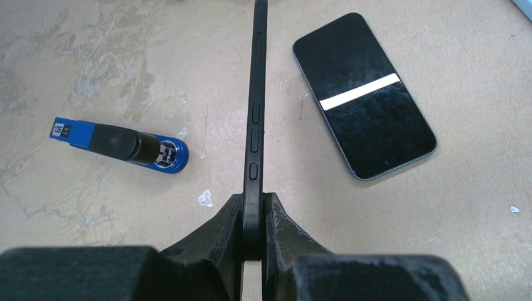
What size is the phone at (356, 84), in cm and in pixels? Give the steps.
Actual size ≈ 14.3 cm
Edge pixels: (326, 25), (399, 166)
Size in the image = √((399 - 326)² + (166 - 25)²) = 159 px
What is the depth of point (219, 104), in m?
0.274
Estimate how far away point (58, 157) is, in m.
0.317
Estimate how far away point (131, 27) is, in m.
0.319
